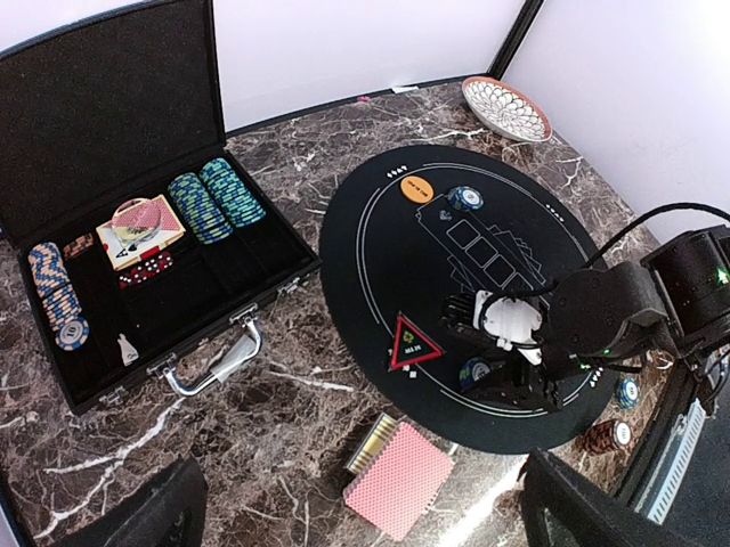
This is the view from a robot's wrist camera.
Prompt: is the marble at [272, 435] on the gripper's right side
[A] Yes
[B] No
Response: B

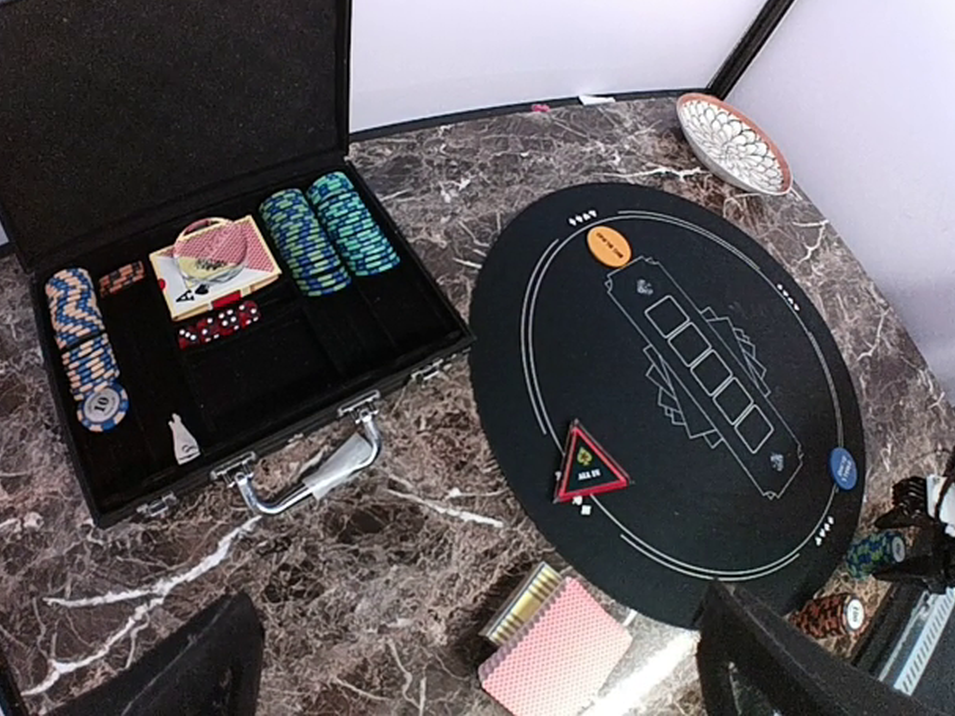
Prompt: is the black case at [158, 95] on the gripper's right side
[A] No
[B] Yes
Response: A

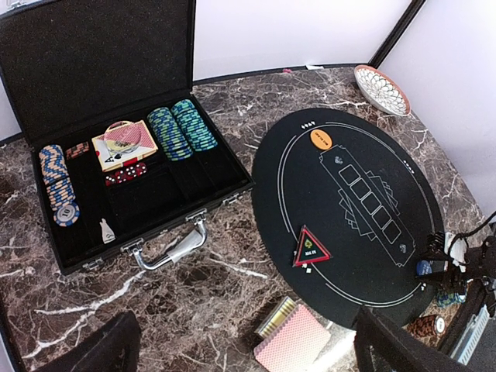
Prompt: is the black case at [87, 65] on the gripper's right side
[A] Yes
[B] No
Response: B

